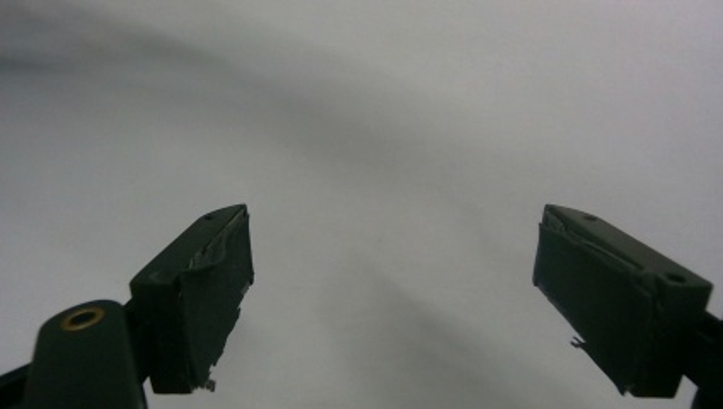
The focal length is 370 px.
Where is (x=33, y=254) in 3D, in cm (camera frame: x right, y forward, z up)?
(-12.0, 13.4, -1.9)

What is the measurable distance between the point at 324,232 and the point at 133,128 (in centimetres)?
10.3

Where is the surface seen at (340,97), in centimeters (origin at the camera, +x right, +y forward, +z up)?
(-1.1, 19.1, 5.5)

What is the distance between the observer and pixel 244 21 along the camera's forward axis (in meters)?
0.225

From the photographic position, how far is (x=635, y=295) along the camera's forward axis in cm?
6.3

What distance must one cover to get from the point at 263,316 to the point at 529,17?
0.258 meters

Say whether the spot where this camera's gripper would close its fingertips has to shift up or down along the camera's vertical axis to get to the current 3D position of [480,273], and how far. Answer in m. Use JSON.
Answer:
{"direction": "down", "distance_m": 0.021}

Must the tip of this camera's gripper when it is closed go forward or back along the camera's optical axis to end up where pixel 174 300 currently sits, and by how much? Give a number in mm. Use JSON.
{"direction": "back", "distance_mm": 51}

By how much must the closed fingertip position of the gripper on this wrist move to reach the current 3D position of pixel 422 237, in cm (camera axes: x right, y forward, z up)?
(1.6, 3.8, -0.7)

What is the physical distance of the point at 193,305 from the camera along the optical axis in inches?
2.58

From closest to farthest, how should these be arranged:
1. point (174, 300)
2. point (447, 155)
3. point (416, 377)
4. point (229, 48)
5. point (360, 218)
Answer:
1. point (174, 300)
2. point (416, 377)
3. point (360, 218)
4. point (447, 155)
5. point (229, 48)

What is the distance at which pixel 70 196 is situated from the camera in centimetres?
14.8

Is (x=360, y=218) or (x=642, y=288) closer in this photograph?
(x=642, y=288)

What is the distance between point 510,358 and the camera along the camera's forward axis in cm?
12.8

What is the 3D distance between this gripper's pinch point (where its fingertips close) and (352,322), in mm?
42

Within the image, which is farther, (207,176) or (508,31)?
(508,31)

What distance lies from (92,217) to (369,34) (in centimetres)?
17.5

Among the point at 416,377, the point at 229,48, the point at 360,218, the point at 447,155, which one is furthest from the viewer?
the point at 229,48

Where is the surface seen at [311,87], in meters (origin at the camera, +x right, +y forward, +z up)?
(-0.026, 0.193, 0.061)

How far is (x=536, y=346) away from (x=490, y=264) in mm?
33

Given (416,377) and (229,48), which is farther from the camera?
(229,48)

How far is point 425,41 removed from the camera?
226 millimetres

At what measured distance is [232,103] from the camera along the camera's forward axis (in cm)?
18.3

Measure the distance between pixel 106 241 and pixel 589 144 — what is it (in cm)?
22.4

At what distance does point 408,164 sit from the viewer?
171 mm

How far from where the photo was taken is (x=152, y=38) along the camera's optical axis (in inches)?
8.18
